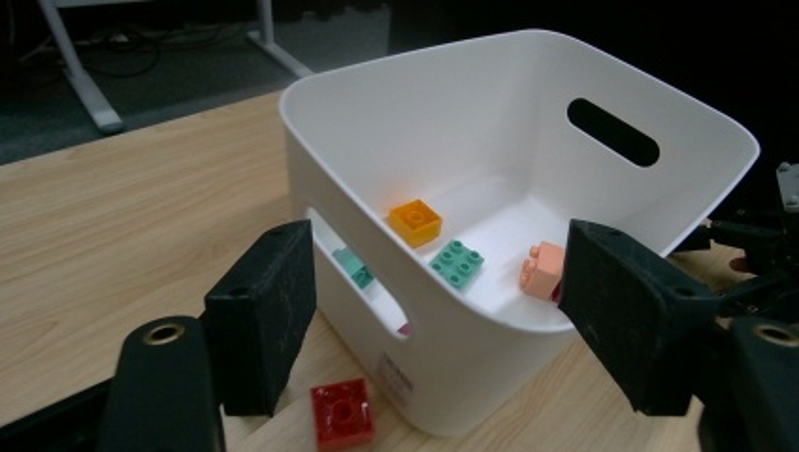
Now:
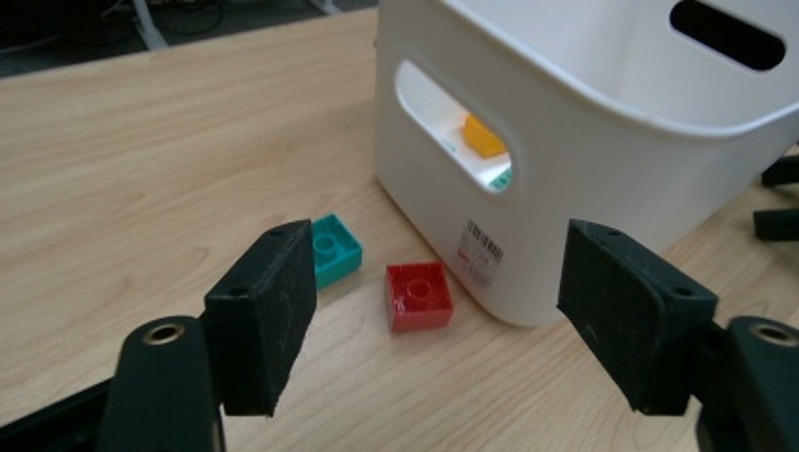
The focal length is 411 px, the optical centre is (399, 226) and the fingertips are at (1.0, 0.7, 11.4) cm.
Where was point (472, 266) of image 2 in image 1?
[390, 386]
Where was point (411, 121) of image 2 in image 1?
[324, 256]
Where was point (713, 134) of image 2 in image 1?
[558, 330]
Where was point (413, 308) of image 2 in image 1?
[336, 434]
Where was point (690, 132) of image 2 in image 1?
[543, 334]
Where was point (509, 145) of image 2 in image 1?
[403, 306]
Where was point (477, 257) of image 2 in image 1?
[394, 381]
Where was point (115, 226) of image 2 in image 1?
[23, 366]
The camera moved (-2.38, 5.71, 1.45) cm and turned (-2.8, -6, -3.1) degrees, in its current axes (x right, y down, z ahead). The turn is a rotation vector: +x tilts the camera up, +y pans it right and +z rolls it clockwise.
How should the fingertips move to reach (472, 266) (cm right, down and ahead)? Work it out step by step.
Match in image 1: (390, 386)
Lens distortion: small
Without the rotation = (390, 386) rotated by (2.8, 6, 3.1) degrees = (425, 364)
Disparity in y = 364 - 266 = 98 px
Pixels from centre = 364 - 226 = 138 px
Depth = (focal length · move down - pixels from centre · move ahead) / disparity = (411 · 5.71 - 138 · 1.45) / 98 = (2346.81 - 200.1) / 98 = 2146.71 / 98 = 21.9 cm
Right of the camera = (x - centre x) · depth / focal length = (472 - 399) · 21.9 / 411 = 3.9 cm
Down from the camera = (y - centre y) · depth / focal length = (266 - 226) · 21.9 / 411 = 2.1 cm
Offset = (right, down, depth) - fingertips = (3.9, 2.1, 21.9) - (1.0, 0.7, 11.4) = (2.9, 1.4, 10.5) cm
Between the fingers? no
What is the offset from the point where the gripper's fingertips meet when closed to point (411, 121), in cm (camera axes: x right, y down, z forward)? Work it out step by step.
Match in image 1: (324, 256)
Lens distortion: small
Without the rotation = (324, 256) rotated by (2.8, 6, 3.1) degrees = (367, 233)
Disparity in y = 233 - 121 = 112 px
Pixels from centre = 233 - 226 = 7 px
Depth = (focal length · move down - pixels from centre · move ahead) / disparity = (411 · 5.71 - 7 · 1.45) / 112 = (2346.81 - 10.15) / 112 = 2336.66 / 112 = 20.9 cm
Right of the camera = (x - centre x) · depth / focal length = (411 - 399) · 20.9 / 411 = 0.6 cm
Down from the camera = (y - centre y) · depth / focal length = (121 - 226) · 20.9 / 411 = -5.3 cm
Offset = (right, down, depth) - fingertips = (0.6, -5.3, 20.9) - (1.0, 0.7, 11.4) = (-0.4, -6.0, 9.5) cm
Between the fingers? no
